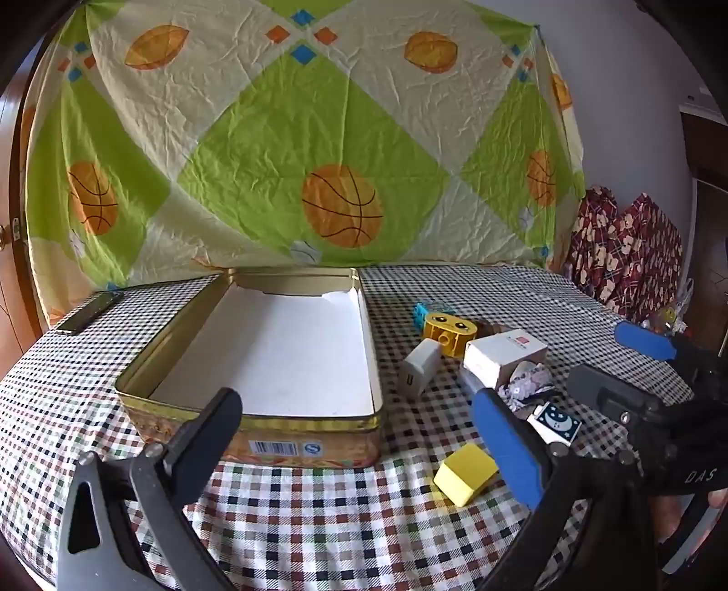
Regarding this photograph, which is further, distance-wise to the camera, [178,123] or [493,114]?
[493,114]

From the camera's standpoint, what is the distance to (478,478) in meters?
0.129

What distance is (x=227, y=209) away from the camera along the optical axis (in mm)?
436

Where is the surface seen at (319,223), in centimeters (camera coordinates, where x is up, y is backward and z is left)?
(15.8, -48.2, 6.5)

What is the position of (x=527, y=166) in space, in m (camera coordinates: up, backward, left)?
(0.367, -0.538, -0.437)

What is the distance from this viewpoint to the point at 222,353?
26.1 cm

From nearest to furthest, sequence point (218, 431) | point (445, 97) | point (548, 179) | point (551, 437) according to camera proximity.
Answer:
point (218, 431) → point (551, 437) → point (445, 97) → point (548, 179)

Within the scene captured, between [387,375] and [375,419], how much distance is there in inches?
4.39

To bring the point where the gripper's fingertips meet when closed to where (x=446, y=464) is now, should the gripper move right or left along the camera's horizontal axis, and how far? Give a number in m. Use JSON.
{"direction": "right", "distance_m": 0.054}

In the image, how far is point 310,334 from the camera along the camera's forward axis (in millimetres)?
311

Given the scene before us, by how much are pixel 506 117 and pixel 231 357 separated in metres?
0.735

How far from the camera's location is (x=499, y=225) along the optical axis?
584 mm

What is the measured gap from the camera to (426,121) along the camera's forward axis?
44.6cm

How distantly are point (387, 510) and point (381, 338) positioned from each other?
20.7 centimetres

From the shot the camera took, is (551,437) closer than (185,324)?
Yes

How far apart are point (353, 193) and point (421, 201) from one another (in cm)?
14.1

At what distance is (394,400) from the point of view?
22.3 cm

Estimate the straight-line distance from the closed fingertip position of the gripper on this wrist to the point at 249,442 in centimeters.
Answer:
8.0

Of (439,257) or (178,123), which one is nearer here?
(178,123)

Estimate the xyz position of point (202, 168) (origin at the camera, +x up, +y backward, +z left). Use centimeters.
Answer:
(24.6, -38.2, 26.6)

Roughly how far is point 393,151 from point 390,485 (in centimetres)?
51.7

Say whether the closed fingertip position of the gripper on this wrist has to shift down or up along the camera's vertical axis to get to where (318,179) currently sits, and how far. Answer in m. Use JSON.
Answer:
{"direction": "up", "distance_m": 0.265}

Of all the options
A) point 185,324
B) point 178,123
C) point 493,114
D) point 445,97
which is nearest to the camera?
point 185,324

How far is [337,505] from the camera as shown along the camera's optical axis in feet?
0.449

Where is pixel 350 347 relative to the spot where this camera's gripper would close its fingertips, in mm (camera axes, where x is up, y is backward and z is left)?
(-4, -160, 6)

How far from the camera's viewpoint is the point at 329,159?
43.7 cm

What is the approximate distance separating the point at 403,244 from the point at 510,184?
0.327 m
